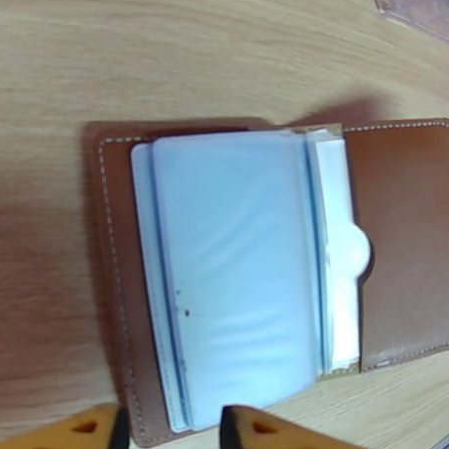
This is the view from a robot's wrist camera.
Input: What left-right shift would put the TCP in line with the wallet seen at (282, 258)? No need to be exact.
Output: Best guess: 4 centimeters to the right.
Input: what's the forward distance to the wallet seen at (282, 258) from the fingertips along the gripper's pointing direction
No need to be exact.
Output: Something like 6 centimeters.
